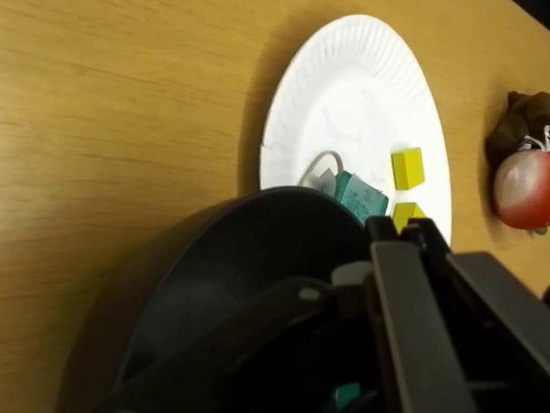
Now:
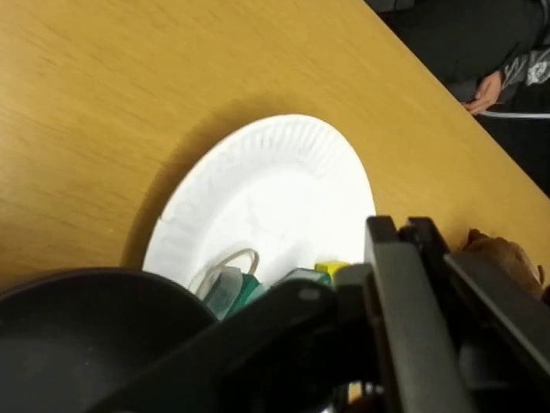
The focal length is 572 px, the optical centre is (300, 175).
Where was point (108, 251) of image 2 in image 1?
[227, 185]
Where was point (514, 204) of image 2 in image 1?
[539, 59]
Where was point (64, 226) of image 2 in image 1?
[187, 172]
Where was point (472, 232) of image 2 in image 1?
[511, 94]
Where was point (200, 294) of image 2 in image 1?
hidden
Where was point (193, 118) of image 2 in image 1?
[260, 43]
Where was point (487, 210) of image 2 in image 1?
[518, 69]
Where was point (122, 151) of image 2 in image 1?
[212, 91]
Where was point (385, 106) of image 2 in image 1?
out of view
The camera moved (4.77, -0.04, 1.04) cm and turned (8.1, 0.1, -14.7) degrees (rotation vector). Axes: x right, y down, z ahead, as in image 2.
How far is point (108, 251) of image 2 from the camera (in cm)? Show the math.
In image 1: (227, 185)
Lens distortion: small
With the camera's turn undone = (227, 185) rotated by (-8.1, -0.1, 14.7) degrees = (215, 246)
Disparity in x = 215 - 108 = 107 px
Pixels from centre = 215 - 300 = -85 px
Depth = (focal length · move right - pixels from centre · move ahead) / disparity = (572 · 4.77 - (-85) · 1.04) / 107 = (2728.44 - (-88.4)) / 107 = 2816.84 / 107 = 26.3 cm
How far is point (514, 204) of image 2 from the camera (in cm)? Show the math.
In image 1: (539, 59)
Lens distortion: small
With the camera's turn undone = (539, 59) rotated by (-8.1, -0.1, 14.7) degrees = (546, 204)
Disparity in x = 546 - 514 = 32 px
Pixels from centre = 546 - 300 = 246 px
Depth = (focal length · move right - pixels from centre · move ahead) / disparity = (572 · 4.77 - 246 · 1.04) / 32 = (2728.44 - 255.84) / 32 = 2472.6 / 32 = 77.3 cm
